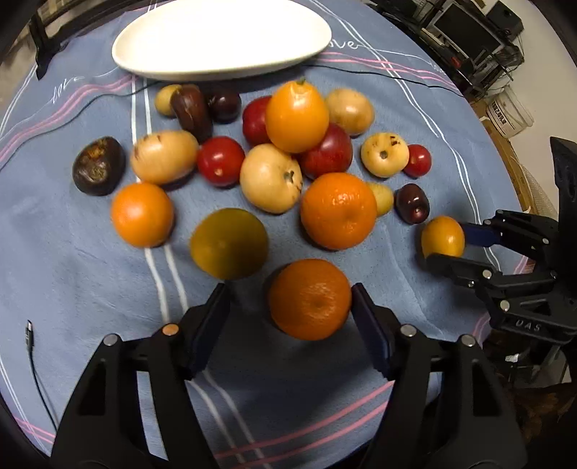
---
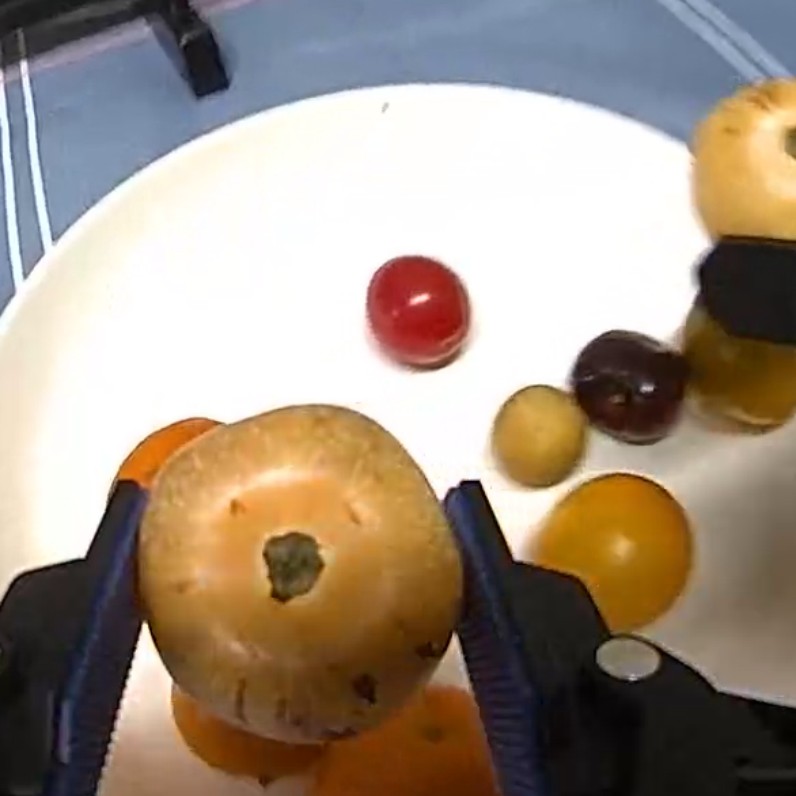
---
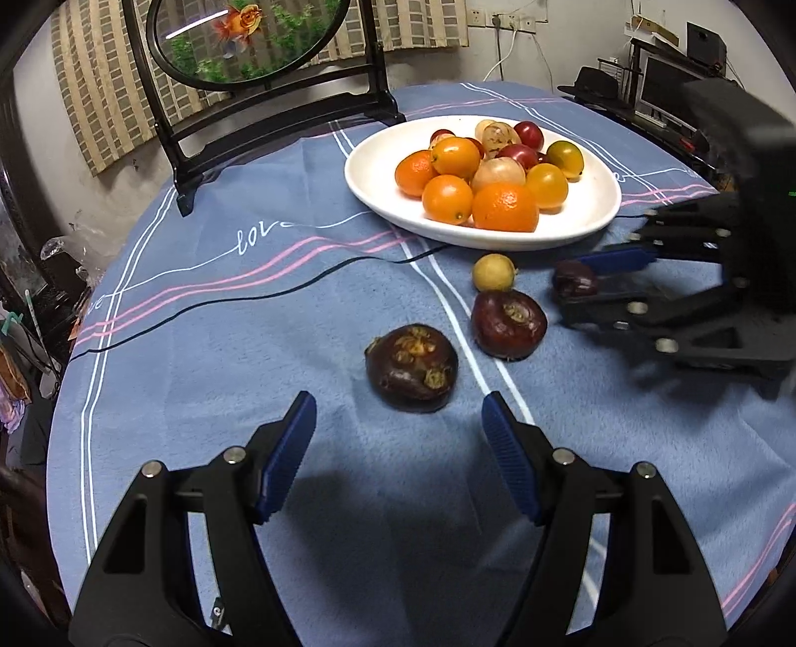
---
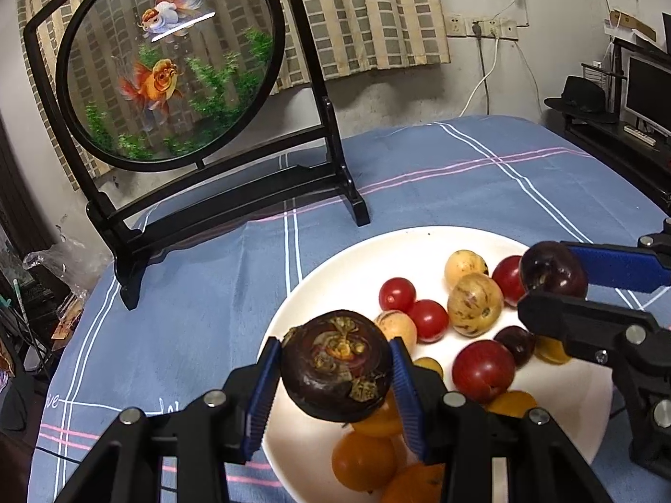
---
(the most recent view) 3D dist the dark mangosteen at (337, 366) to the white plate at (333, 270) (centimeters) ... 15.7
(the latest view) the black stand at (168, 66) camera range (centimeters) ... 24.1
